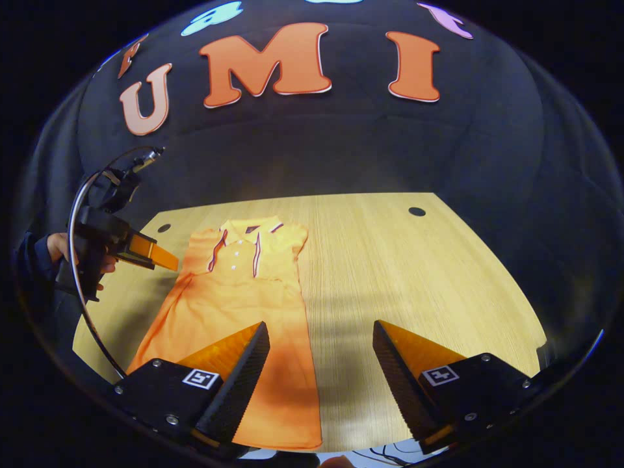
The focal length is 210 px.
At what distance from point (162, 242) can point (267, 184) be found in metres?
0.400

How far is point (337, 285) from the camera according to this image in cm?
36.2

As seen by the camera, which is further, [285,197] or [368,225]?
[285,197]

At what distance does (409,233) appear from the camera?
47.9 centimetres

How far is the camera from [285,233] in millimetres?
504

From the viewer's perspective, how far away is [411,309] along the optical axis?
0.977 ft

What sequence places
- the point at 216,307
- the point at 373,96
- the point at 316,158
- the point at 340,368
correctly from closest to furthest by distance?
1. the point at 340,368
2. the point at 216,307
3. the point at 373,96
4. the point at 316,158

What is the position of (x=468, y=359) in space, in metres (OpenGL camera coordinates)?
(0.075, -0.067, -0.060)

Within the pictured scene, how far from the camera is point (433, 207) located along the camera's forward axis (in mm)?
586

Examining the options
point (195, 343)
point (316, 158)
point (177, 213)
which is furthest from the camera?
point (177, 213)

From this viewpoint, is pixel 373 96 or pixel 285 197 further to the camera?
pixel 285 197

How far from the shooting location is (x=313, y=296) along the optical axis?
34.5 cm

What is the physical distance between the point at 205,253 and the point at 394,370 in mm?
468

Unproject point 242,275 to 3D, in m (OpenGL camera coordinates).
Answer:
(-0.137, -0.092, -0.391)

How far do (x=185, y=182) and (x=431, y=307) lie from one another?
0.816 metres

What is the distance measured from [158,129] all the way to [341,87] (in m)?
0.581

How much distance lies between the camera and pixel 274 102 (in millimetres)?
445

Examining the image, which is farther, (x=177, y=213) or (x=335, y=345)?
(x=177, y=213)

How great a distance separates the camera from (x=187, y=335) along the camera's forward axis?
26.6 cm

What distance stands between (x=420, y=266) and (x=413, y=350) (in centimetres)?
32.9

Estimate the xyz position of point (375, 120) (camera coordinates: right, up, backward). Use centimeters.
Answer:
(17.2, 35.7, -48.1)

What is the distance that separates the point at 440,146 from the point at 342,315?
0.620 m

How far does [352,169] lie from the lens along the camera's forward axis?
61.3cm
